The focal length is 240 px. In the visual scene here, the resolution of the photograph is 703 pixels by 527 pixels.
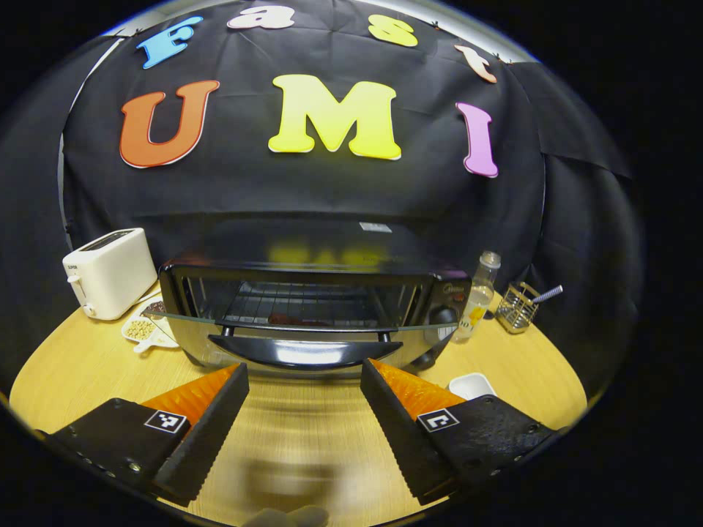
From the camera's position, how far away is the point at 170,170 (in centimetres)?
40.4

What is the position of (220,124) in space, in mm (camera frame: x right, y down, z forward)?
(-295, -392, 406)

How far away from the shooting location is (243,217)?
1.644ft

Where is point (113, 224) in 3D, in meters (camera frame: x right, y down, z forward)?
(-0.648, -0.135, 0.383)

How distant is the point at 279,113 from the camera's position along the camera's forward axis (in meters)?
0.439

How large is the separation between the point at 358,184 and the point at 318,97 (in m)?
0.287

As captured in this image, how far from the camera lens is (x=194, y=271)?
0.180 metres

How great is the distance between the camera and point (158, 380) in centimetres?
20.2

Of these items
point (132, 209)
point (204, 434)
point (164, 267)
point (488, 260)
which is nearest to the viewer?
point (204, 434)

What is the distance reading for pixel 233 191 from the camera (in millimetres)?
476

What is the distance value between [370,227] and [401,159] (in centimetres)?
31.3

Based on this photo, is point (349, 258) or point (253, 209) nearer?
point (349, 258)

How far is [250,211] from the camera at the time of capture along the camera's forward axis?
0.503 metres

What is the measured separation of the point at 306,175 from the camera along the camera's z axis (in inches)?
20.08

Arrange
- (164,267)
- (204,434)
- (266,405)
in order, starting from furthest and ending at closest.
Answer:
(266,405) > (164,267) > (204,434)

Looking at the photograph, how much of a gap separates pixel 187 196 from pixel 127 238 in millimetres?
197

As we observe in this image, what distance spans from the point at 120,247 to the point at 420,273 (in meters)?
0.516

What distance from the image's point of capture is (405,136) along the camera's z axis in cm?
53.0

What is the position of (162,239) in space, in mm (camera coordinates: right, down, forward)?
(-481, -75, 454)

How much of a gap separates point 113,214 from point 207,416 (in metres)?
0.704

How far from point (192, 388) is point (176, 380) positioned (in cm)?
23.0

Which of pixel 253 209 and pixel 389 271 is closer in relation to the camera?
pixel 389 271

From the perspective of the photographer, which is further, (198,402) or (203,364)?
(203,364)
